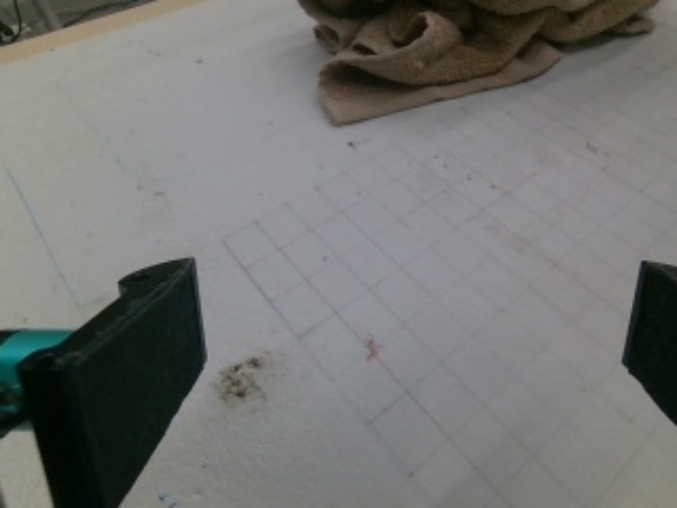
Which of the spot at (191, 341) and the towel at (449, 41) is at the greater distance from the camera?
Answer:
The towel at (449, 41)
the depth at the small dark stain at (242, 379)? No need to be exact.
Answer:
19cm
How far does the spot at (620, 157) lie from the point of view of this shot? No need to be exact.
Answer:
26cm
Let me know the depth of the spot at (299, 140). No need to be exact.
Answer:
29cm
